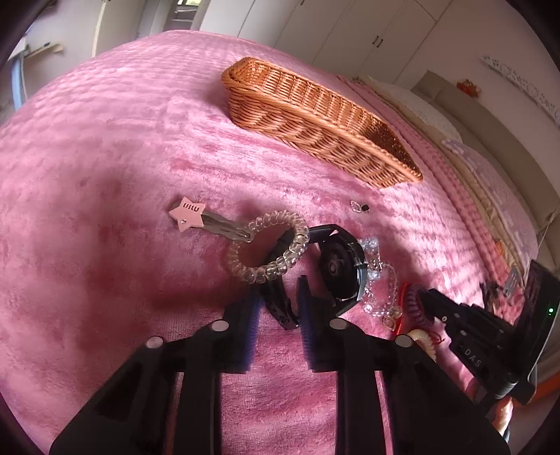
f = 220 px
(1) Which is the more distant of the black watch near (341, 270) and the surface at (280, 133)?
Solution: the surface at (280, 133)
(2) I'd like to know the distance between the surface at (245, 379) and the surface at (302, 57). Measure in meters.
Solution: about 2.293 metres
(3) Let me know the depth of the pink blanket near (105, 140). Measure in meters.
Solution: about 0.135 metres
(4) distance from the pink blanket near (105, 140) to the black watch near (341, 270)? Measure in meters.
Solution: about 0.228 metres
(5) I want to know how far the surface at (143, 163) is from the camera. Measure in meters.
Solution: about 0.141 metres
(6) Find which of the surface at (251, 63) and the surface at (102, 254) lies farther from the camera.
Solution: the surface at (251, 63)
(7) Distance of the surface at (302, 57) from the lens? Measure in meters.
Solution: about 1.555 metres
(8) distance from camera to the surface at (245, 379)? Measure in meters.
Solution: about 0.093 metres
